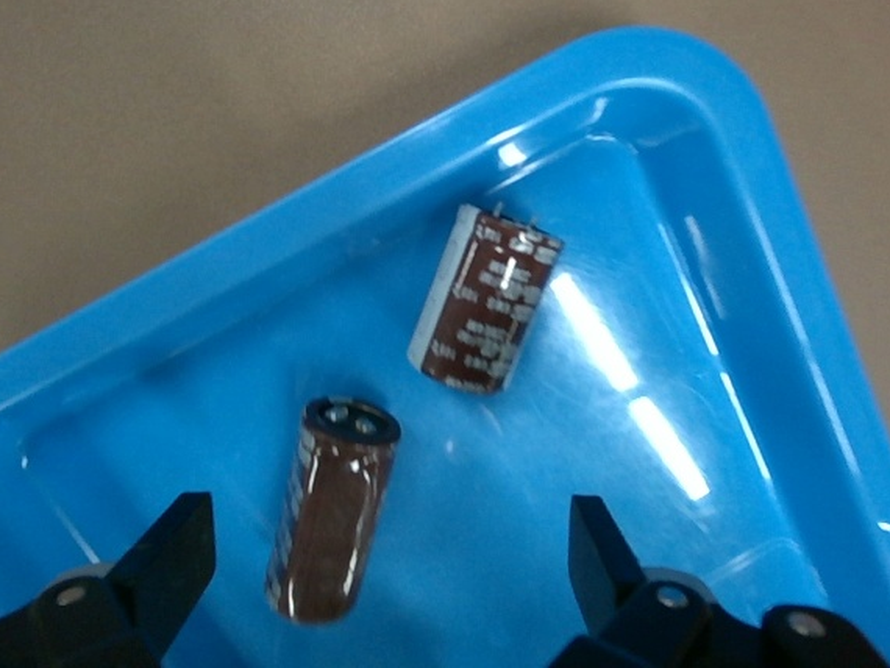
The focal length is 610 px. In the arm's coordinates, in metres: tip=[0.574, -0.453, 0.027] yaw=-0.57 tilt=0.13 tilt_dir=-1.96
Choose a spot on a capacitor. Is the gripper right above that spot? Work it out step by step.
Capacitor: pixel (333, 506)
Going straight down, the gripper lands at: (395, 474)
Gap right in the image ≈ -0.016 m
Gap up in the image ≈ 0.006 m (measured in the arm's xy plane; from this camera angle, the point appears below the landing spot)
Image right, in the arm's axes = (cos(yaw), sin(yaw)) = (cos(-0.57), sin(-0.57)) = (0.842, -0.540)
Image up, in the arm's axes = (-sin(yaw), cos(yaw)) = (0.540, 0.842)
Move = gap right * image right + gap up * image up = -0.016 * (0.842, -0.540) + 0.006 * (0.540, 0.842) = (-0.010, 0.014) m
New position = tip + move = (0.574, -0.453) + (-0.010, 0.014) = (0.564, -0.439) m
Length of the move = sqrt((-0.010)^2 + 0.014^2) = 0.017 m
Lined up (within 0.02 m)? 0.017 < 0.02, so yes
